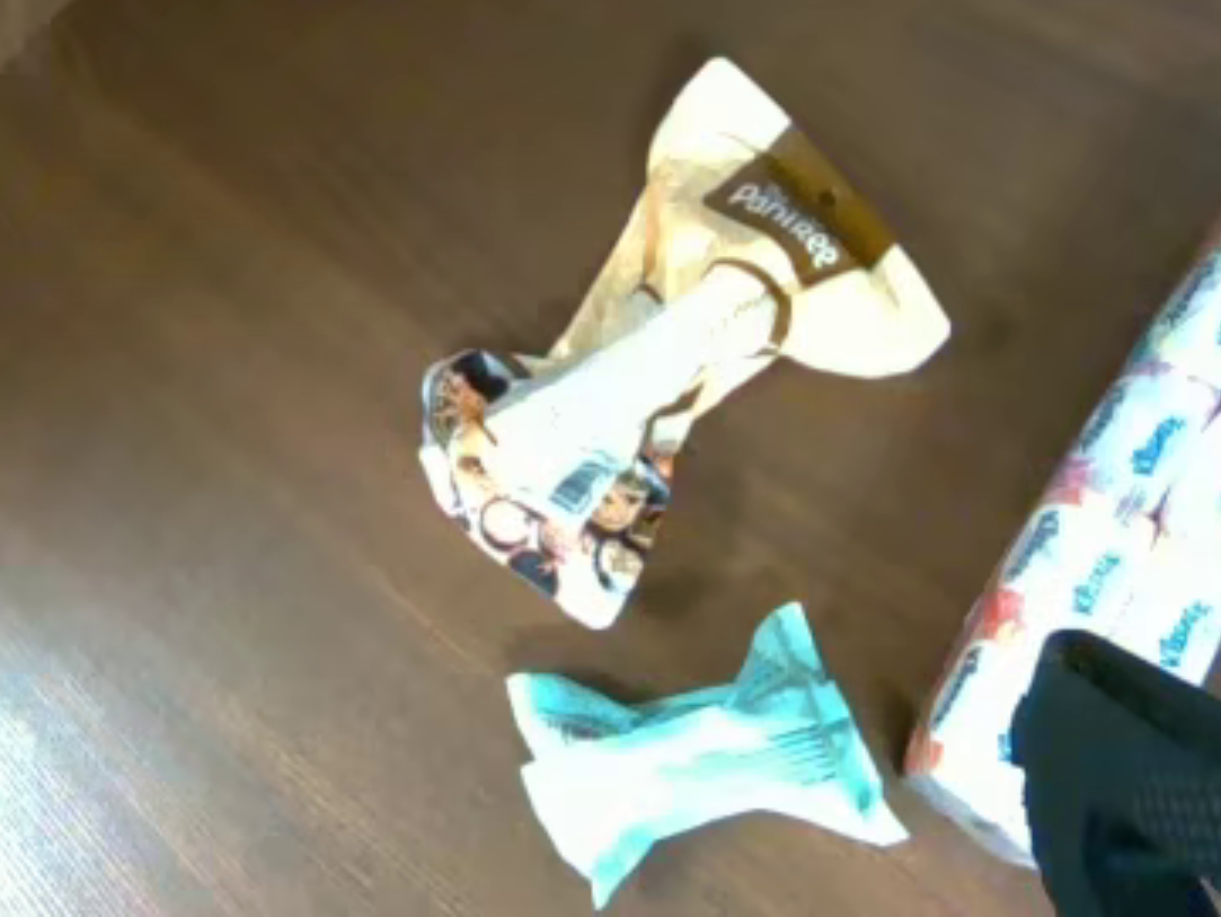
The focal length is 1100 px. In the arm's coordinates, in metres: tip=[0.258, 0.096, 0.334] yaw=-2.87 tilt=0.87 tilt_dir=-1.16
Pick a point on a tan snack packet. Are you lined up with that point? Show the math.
Tan snack packet: pixel (759, 269)
Spot straight below the gripper: (619, 763)
Error right in the image ≈ 0.061 m
Error up in the image ≈ 0.180 m
Image right, in the arm's axes = (cos(yaw), sin(yaw)) = (cos(-2.87), sin(-2.87)) = (-0.963, -0.268)
Image up, in the arm's axes = (-sin(yaw), cos(yaw)) = (0.268, -0.963)
Move = error right × image right + error up × image up = 0.061 × (-0.963, -0.268) + 0.180 × (0.268, -0.963) = (-0.011, -0.190) m
New position = tip + move = (0.258, 0.096) + (-0.011, -0.190) = (0.247, -0.094) m
Distance to move = √((-0.011)² + (-0.190)²) = 0.190 m
Lined up (within 0.02 m)? 0.190 ≥ 0.02, so no
